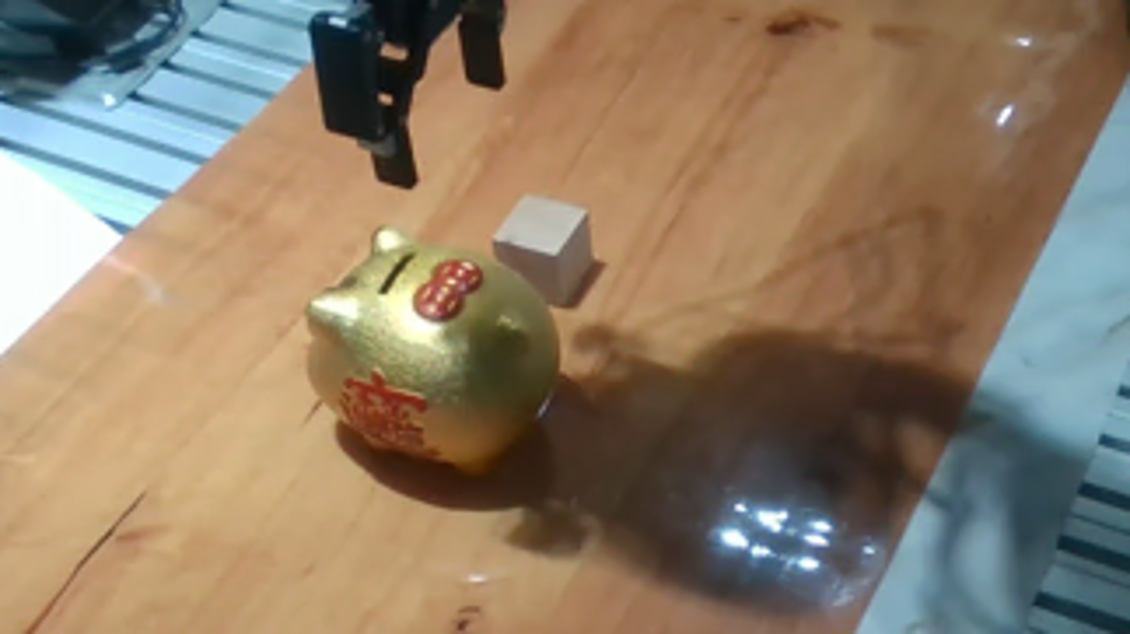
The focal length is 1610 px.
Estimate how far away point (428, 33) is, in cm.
76.4
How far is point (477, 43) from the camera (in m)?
0.84
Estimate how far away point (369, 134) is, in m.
0.75
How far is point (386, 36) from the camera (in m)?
0.77
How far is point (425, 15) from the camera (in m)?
0.76
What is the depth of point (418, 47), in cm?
75.9
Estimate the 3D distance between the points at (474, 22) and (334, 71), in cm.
12.1
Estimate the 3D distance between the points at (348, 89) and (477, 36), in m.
0.12
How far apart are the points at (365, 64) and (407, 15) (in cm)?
3.9
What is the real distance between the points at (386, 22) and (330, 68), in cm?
3.4
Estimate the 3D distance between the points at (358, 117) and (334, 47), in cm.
3.5
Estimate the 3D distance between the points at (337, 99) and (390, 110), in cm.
2.5
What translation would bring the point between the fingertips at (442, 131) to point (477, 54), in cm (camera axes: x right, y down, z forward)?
1.7, -4.3, 1.1
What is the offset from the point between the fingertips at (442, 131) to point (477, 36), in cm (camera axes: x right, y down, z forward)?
1.8, -5.0, 0.2
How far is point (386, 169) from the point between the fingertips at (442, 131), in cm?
5.7
